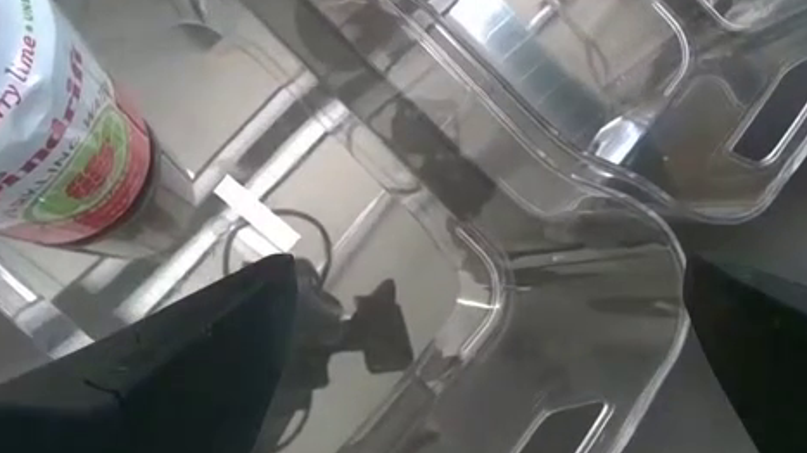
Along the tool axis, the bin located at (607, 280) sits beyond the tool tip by 7.5 centimeters.
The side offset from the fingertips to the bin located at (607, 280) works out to 4.9 centimeters to the right.
